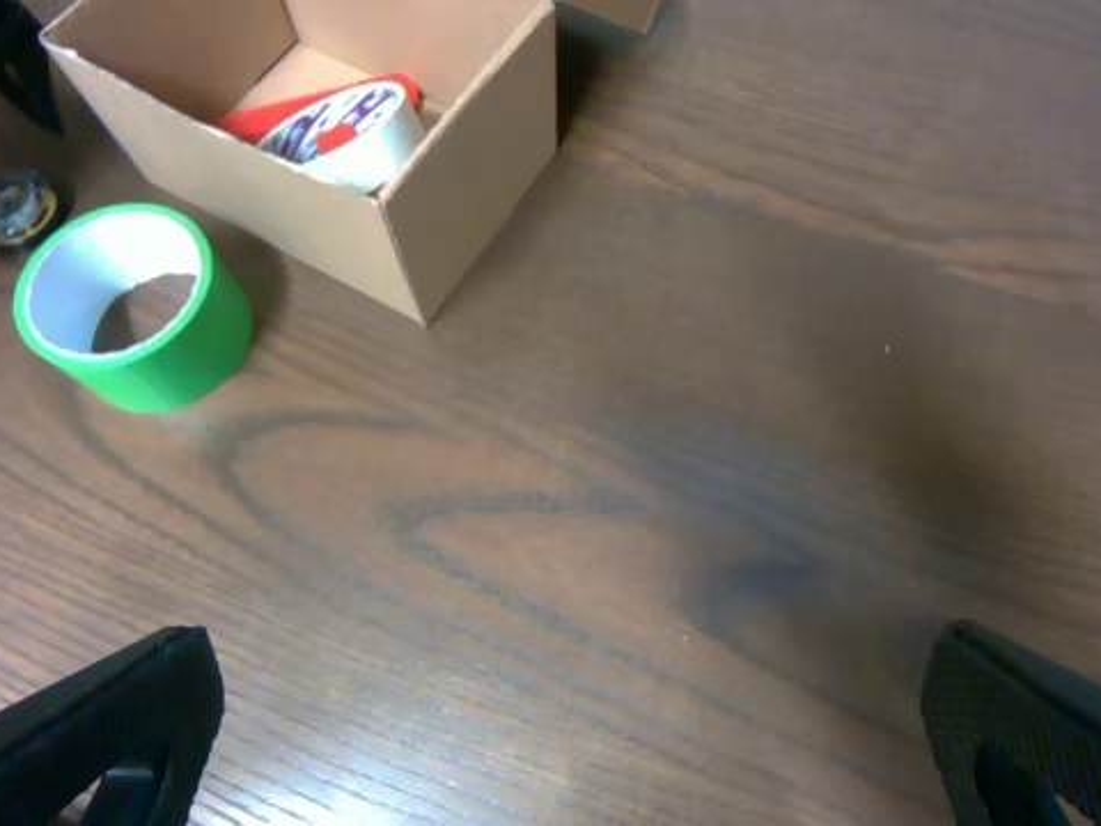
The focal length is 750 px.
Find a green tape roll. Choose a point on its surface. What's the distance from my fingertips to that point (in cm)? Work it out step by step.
Where the fingertips would meet: at (564, 683), depth ≈ 9.5 cm
Green tape roll: at (127, 244), depth ≈ 36.5 cm
Ahead = object depth - fingertip depth = 36.5 - 9.5 = 27.0 cm
Right of the fingertips ≈ -21.7 cm
Down from the fingertips ≈ -11.7 cm
Distance = sqrt(ahead^2 + right^2 + down^2) = sqrt(27.0^2 + (-21.7)^2 + (-11.7)^2) = 36.6 cm
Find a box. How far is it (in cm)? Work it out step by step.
Position in the image: (173, 60)
Edges: (134, 161), (547, 161)
Span in the image = 547 - 134 = 413 px
Real span ≈ 22.0 cm
Distance = focal length * real span / span in the image = 750 * 22.0 / 413 = 40.0 cm
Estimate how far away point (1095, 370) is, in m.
0.37
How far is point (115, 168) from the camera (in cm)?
42.2
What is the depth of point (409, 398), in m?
0.36
